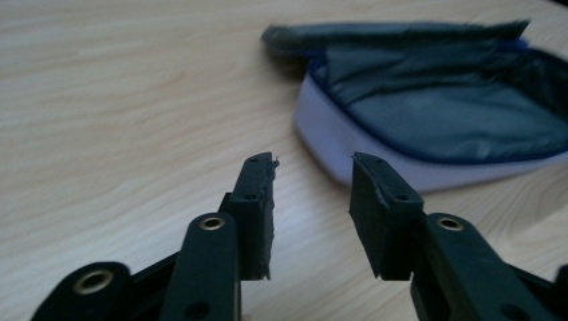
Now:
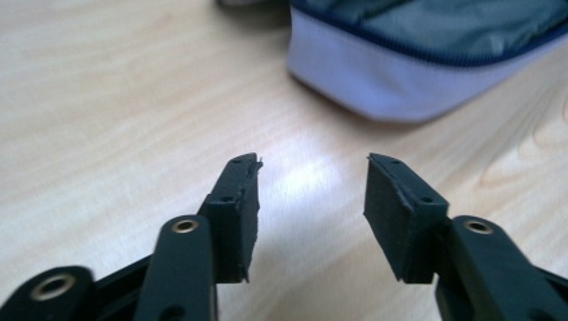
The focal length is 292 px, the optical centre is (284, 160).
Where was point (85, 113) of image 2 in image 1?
[91, 166]
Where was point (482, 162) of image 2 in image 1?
hidden
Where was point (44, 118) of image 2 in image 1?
[52, 168]
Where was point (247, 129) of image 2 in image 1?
hidden
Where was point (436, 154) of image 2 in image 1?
hidden
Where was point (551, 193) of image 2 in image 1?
hidden
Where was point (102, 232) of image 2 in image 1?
hidden
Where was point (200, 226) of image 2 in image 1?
on the gripper
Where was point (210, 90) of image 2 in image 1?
[212, 154]
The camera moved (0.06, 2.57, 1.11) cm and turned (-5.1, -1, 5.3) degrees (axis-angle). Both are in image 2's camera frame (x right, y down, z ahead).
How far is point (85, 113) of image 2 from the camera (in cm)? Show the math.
In image 1: (91, 166)
Lens distortion: small
Corrected for the turn = (91, 166) rotated by (5.1, 1, -5.3) degrees = (99, 157)
Shift in y = 157 - 113 = 44 px
Pixels from centre = 157 - 160 = -3 px
Depth = (focal length * move down - pixels from centre * move ahead) / shift = (292 * 2.57 - (-3) * 1.11) / 44 = (750.44 - (-3.33)) / 44 = 753.77 / 44 = 17.1 cm
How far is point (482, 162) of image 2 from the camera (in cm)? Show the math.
In image 1: hidden, so can't triangulate
Depth: about 14.6 cm
